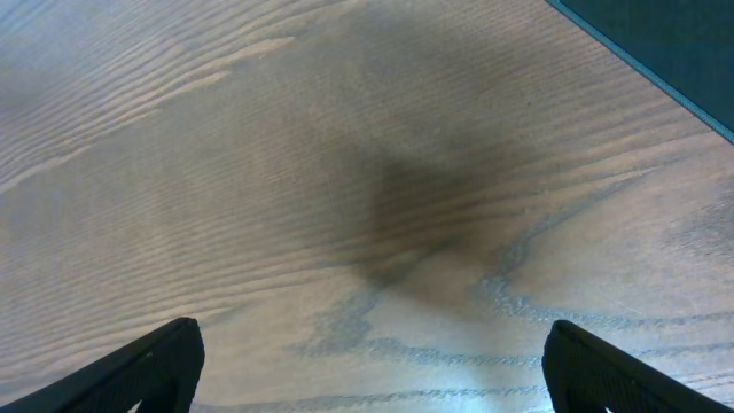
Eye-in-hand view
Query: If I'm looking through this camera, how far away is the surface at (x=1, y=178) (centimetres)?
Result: 36.9
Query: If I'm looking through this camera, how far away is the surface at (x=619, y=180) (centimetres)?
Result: 19.7
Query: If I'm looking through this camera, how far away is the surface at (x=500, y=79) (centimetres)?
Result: 22.5
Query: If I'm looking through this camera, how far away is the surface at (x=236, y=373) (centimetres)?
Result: 24.9
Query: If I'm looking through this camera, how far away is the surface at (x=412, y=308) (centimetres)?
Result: 22.0
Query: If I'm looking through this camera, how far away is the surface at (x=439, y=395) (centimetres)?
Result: 20.7
